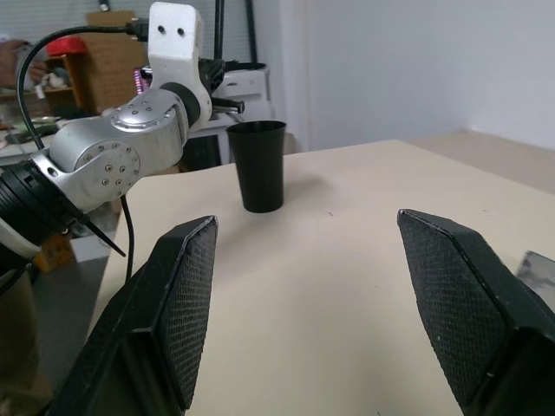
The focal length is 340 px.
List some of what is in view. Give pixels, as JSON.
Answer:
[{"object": "cup", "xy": [258, 165]}]

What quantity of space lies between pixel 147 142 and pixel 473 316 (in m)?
0.255

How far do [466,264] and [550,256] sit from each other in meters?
0.342

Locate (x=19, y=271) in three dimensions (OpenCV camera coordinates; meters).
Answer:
(-0.186, 0.048, 0.246)

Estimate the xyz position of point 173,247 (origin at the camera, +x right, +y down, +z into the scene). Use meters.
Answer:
(-0.021, 0.009, 0.073)

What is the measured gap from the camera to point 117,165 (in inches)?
10.13

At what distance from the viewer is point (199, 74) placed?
1.045 feet

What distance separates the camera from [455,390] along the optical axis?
0.071 meters

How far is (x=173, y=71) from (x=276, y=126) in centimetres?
19.8

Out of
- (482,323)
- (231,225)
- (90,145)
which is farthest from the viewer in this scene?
(231,225)

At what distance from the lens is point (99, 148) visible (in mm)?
243

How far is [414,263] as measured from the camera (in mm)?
94

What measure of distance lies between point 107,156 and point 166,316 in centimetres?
22.2

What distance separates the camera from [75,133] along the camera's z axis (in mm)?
244

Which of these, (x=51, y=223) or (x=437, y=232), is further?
(x=51, y=223)

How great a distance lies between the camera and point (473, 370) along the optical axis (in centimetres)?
6.4

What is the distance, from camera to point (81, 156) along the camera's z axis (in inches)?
9.32

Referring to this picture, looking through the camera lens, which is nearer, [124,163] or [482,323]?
[482,323]
